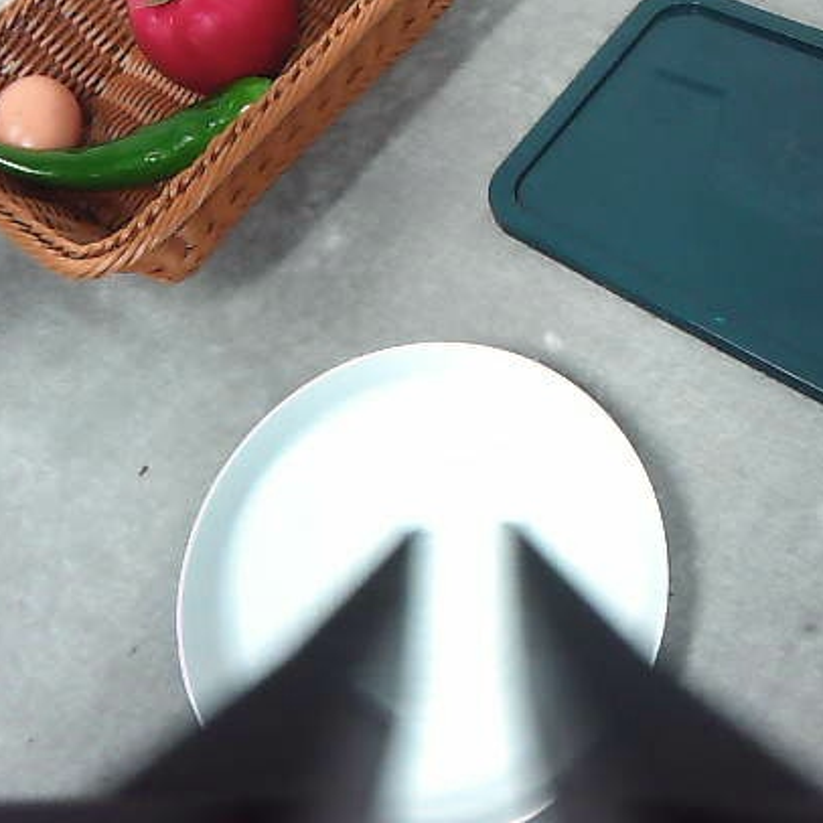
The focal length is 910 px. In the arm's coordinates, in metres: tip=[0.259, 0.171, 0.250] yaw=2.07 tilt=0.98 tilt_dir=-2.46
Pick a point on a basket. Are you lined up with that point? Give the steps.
Basket: at (386, 43)
Going straight down, the gripper lands at: (636, 787)
Gap right in the image ≈ -0.086 m
Gap up in the image ≈ 0.337 m
Image right, in the arm's axes = (cos(yaw), sin(yaw)) = (cos(2.07), sin(2.07)) = (-0.479, 0.878)
Image up, in the arm's axes = (-sin(yaw), cos(yaw)) = (-0.878, -0.479)
Move = gap right · image right + gap up · image up = -0.086 · (-0.479, 0.878) + 0.337 · (-0.878, -0.479) = (-0.255, -0.237) m
New position = tip + move = (0.259, 0.171) + (-0.255, -0.237) = (0.004, -0.066) m
Distance to move = √((-0.255)² + (-0.237)²) = 0.348 m
Lined up (within 0.02 m)? 0.348 ≥ 0.02, so no
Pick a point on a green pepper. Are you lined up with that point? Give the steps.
Green pepper: at (122, 155)
Going straight down, the gripper lands at: (636, 787)
Gap right in the image ≈ -0.216 m
Gap up in the image ≈ 0.279 m
Image right, in the arm's axes = (cos(yaw), sin(yaw)) = (cos(2.07), sin(2.07)) = (-0.479, 0.878)
Image up, in the arm's axes = (-sin(yaw), cos(yaw)) = (-0.878, -0.479)
Move = gap right · image right + gap up · image up = -0.216 · (-0.479, 0.878) + 0.279 · (-0.878, -0.479) = (-0.141, -0.323) m
New position = tip + move = (0.259, 0.171) + (-0.141, -0.323) = (0.118, -0.152) m
Distance to move = √((-0.141)² + (-0.323)²) = 0.352 m
Lined up (within 0.02 m)? 0.352 ≥ 0.02, so no
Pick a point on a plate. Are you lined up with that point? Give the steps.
Plate: at (426, 499)
Going straight down, the gripper lands at: (636, 787)
Gap right in the image ≈ -0.071 m
Gap up in the image ≈ 0.102 m
Image right, in the arm's axes = (cos(yaw), sin(yaw)) = (cos(2.07), sin(2.07)) = (-0.479, 0.878)
Image up, in the arm's axes = (-sin(yaw), cos(yaw)) = (-0.878, -0.479)
Move = gap right · image right + gap up · image up = -0.071 · (-0.479, 0.878) + 0.102 · (-0.878, -0.479) = (-0.056, -0.111) m
New position = tip + move = (0.259, 0.171) + (-0.056, -0.111) = (0.203, 0.060) m
Distance to move = √((-0.056)² + (-0.111)²) = 0.124 m
Lined up (within 0.02 m)? 0.124 ≥ 0.02, so no
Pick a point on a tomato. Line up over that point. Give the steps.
Tomato: at (215, 5)
Going straight down, the gripper lands at: (636, 787)
Gap right in the image ≈ -0.154 m
Gap up in the image ≈ 0.328 m
Image right, in the arm's axes = (cos(yaw), sin(yaw)) = (cos(2.07), sin(2.07)) = (-0.479, 0.878)
Image up, in the arm's axes = (-sin(yaw), cos(yaw)) = (-0.878, -0.479)
Move = gap right · image right + gap up · image up = -0.154 · (-0.479, 0.878) + 0.328 · (-0.878, -0.479) = (-0.214, -0.292) m
New position = tip + move = (0.259, 0.171) + (-0.214, -0.292) = (0.045, -0.121) m
Distance to move = √((-0.214)² + (-0.292)²) = 0.362 m
Lined up already (within 0.02 m)? 0.362 ≥ 0.02, so no
